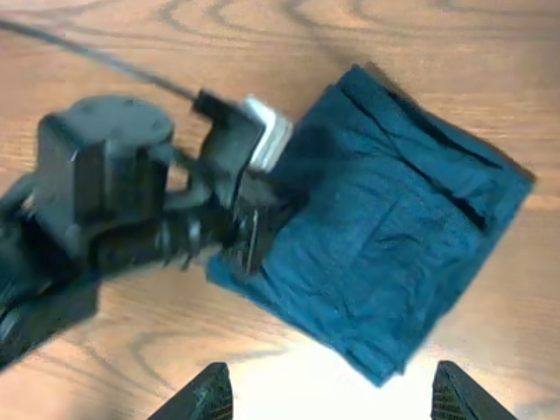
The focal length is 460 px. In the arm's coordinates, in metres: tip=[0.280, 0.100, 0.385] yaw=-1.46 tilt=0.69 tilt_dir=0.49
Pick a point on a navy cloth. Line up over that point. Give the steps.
Navy cloth: pixel (413, 191)
Going straight down, the gripper lands at: (443, 343)
Offset right in the picture: about -0.023 m
Offset up in the picture: about 0.155 m
Picture right, in the arm's axes = (cos(yaw), sin(yaw)) = (cos(-1.46), sin(-1.46)) = (0.111, -0.994)
Picture up, in the arm's axes = (-sin(yaw), cos(yaw)) = (0.994, 0.111)
Move = offset right * picture right + offset up * picture up = -0.023 * (0.111, -0.994) + 0.155 * (0.994, 0.111) = (0.152, 0.040) m
Target = tip + move = (0.280, 0.100) + (0.152, 0.040) = (0.432, 0.140) m
Length of the move = sqrt(0.152^2 + 0.040^2) = 0.157 m
Lined up before the move (within 0.02 m)? 0.157 >= 0.02, so no
